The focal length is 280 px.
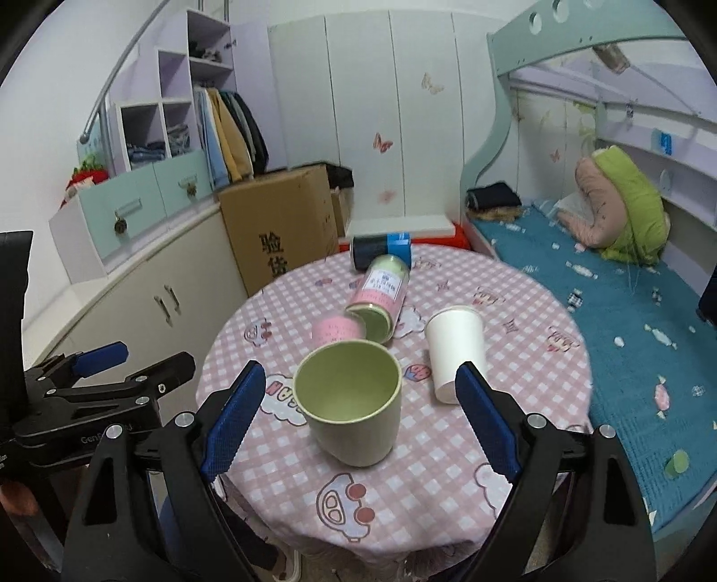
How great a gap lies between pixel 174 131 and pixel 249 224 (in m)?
0.63

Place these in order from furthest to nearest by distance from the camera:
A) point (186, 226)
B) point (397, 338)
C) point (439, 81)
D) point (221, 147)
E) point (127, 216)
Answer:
point (439, 81), point (221, 147), point (186, 226), point (127, 216), point (397, 338)

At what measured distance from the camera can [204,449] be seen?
6.1 centimetres

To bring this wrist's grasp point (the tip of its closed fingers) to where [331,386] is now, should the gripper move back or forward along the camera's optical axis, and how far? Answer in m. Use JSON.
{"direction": "forward", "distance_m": 0.099}

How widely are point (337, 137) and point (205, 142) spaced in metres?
0.81

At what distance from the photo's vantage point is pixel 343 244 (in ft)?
5.00

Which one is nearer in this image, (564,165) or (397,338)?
(397,338)

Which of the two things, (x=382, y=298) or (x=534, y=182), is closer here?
(x=382, y=298)

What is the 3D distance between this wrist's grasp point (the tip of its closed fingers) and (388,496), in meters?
0.16

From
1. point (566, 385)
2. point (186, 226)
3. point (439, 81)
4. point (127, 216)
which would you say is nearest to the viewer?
point (566, 385)

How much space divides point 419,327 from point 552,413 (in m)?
0.22

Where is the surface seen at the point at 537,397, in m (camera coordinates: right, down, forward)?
(0.199, 0.119, 0.245)

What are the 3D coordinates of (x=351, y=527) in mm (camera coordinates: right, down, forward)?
(-6, 198, 168)

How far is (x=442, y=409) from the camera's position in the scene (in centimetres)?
26.3

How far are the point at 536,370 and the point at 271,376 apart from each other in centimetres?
33.3

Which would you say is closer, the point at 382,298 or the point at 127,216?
the point at 382,298

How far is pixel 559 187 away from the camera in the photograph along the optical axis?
1491 mm

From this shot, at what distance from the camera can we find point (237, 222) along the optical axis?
113.4cm

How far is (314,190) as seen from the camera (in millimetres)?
1098

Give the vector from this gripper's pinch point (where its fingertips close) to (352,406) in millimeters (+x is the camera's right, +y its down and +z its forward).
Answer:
(-7, 69, 110)

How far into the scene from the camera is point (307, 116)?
1462mm

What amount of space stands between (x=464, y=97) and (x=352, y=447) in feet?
6.05

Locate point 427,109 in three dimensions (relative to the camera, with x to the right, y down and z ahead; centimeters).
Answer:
(41.8, -110.5, 138.8)

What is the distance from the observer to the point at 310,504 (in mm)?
189

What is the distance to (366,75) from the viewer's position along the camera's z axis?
51.08 inches

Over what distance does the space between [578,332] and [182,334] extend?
3.710ft

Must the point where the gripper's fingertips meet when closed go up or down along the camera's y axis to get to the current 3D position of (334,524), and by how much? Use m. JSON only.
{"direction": "down", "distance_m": 0.161}
